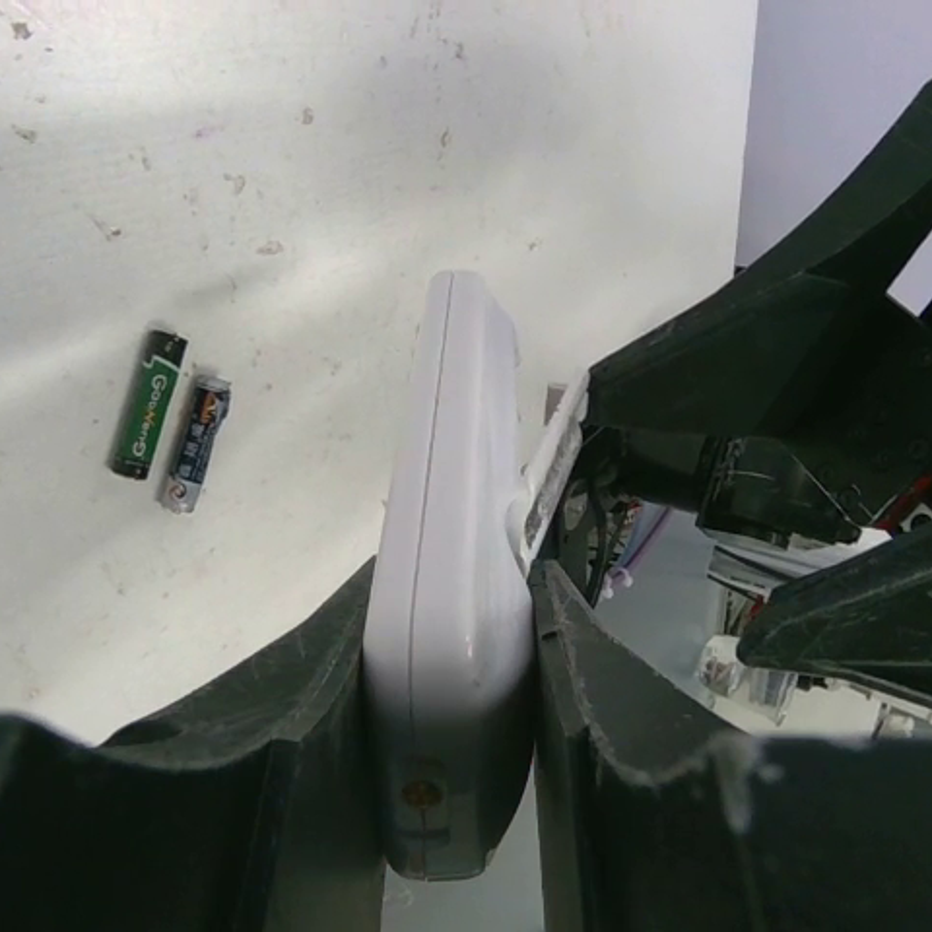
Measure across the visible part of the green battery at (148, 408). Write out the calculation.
Real size: about 4.3 cm
Edges: (128, 477), (170, 334)
Apparent size = sqrt((170 - 128)^2 + (477 - 334)^2) = 149 px
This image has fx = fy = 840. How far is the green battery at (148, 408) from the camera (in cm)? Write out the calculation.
Depth = focal length * real size / apparent size = 840 * 4.3 / 149 = 24.2 cm
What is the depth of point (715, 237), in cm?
65.1
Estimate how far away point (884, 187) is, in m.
0.20
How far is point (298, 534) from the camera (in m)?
0.32
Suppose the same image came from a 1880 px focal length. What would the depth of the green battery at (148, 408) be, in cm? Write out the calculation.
Depth = focal length * real size / apparent size = 1880 * 4.3 / 149 = 54.3 cm
